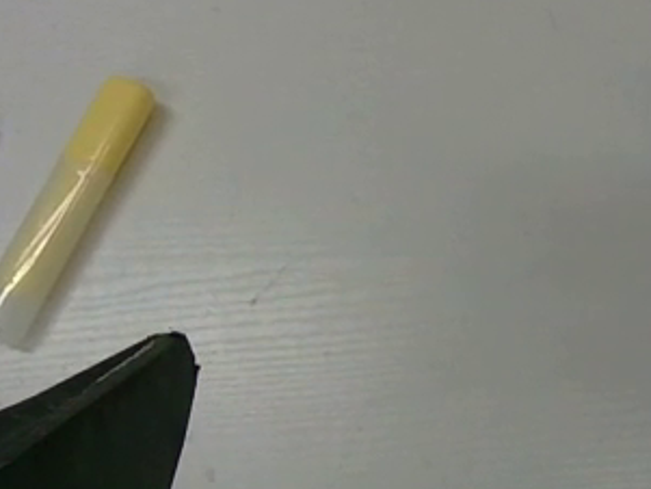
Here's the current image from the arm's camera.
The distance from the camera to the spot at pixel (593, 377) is 12.1 inches.
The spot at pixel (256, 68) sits 14.9 inches from the camera.
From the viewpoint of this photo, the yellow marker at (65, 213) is 14.0 inches away.
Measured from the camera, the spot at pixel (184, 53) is 15.3 inches away.
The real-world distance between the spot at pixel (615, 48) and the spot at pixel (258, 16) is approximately 6.2 inches.
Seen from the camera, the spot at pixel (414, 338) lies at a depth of 12.8 inches.
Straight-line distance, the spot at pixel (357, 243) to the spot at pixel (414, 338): 1.8 inches.
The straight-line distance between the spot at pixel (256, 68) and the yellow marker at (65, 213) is 3.9 inches.
